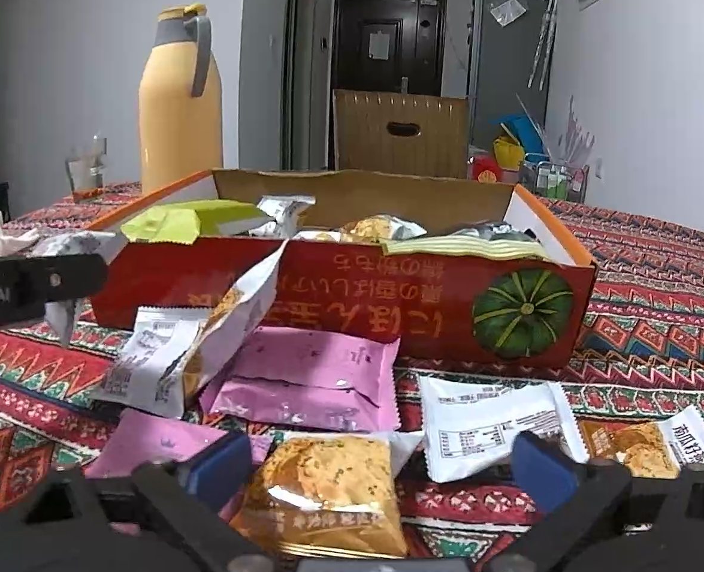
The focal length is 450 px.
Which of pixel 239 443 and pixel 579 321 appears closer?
pixel 239 443

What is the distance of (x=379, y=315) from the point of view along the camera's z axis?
248 mm

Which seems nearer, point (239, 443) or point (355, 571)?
point (355, 571)

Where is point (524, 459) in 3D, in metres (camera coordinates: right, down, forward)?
(0.051, 0.050, 0.117)

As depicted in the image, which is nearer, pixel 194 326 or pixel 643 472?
pixel 643 472

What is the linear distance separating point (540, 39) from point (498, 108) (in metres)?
0.611

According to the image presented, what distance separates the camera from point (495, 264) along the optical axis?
22.4 cm

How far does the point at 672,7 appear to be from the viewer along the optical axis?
0.947m

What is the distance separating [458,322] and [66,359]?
0.249 metres

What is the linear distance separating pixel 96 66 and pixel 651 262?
3.523m

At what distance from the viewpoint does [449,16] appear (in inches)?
159.35

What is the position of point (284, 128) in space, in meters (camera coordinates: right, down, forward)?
(-0.576, -1.332, 3.585)

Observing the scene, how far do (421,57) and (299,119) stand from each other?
1.578 meters

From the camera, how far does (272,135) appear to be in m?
3.338

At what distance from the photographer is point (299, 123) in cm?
388.6

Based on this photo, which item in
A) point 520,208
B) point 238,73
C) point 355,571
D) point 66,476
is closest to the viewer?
point 355,571

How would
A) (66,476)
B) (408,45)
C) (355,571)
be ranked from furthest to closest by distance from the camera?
(408,45), (66,476), (355,571)

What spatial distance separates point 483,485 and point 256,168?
10.493 ft

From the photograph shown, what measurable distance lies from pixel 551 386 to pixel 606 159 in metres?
1.804

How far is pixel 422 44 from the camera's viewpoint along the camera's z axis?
4251 millimetres

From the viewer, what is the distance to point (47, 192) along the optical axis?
309.9 cm

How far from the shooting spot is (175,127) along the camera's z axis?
0.609 metres

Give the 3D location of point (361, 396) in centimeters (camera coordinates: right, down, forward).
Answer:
(0.4, 5.0, 19.9)
